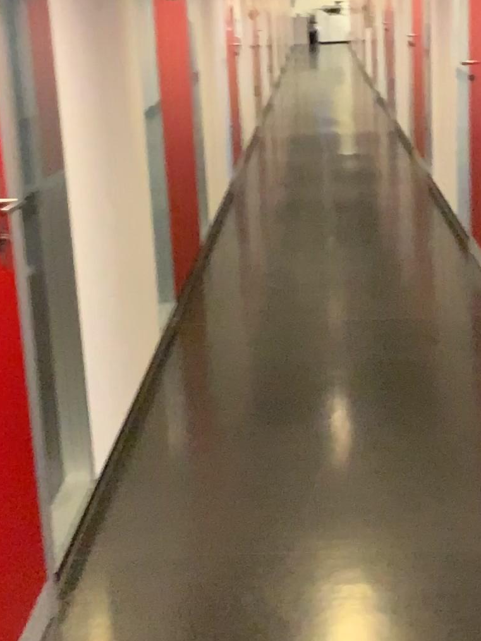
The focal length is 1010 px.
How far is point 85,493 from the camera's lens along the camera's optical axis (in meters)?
3.03

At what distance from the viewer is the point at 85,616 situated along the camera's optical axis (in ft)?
8.30

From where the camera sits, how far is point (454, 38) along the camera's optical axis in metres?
4.82

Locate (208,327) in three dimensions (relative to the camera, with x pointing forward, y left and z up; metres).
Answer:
(4.53, 0.14, -0.03)

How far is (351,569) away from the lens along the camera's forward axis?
265cm

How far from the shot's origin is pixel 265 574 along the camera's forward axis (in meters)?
2.66

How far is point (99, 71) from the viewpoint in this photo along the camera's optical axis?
3414 millimetres

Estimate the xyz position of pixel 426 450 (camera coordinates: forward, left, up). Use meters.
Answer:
(3.27, -0.59, -0.41)

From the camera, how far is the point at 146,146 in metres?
4.25

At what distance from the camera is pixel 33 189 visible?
2.68 meters

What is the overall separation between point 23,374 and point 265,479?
89cm

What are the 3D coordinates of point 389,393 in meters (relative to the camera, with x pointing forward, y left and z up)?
(3.72, -0.54, -0.26)

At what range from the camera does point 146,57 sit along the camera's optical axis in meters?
4.27
